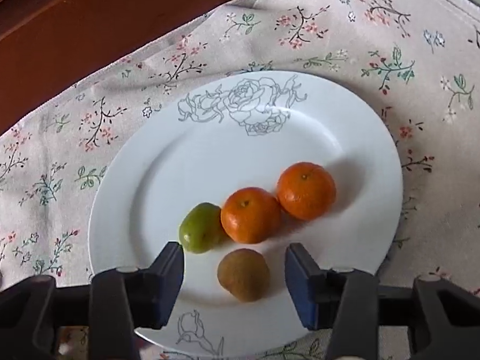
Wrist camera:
object width the brownish-yellow fruit at (241, 272) = 27 mm
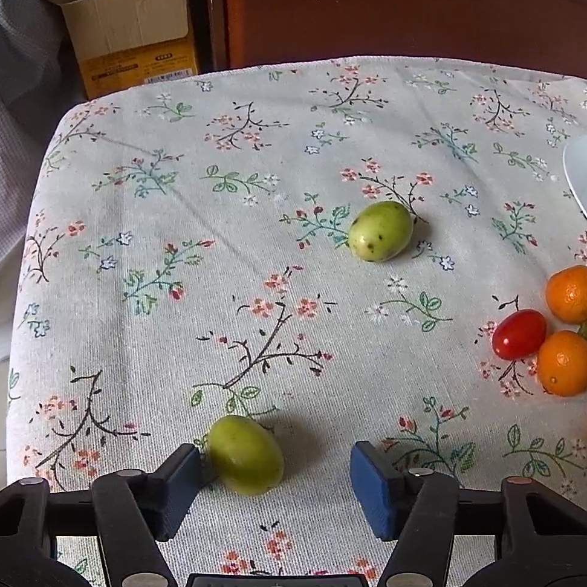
object width the green fruit at (245, 454) = 24 mm
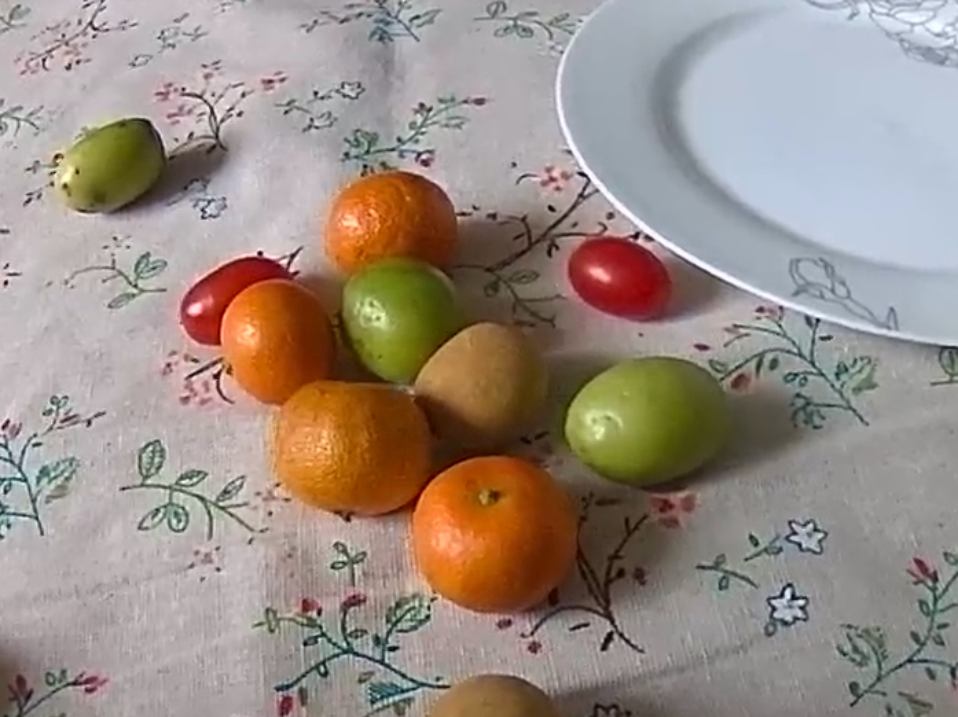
object width the yellowish fruit at (481, 394) = 28 mm
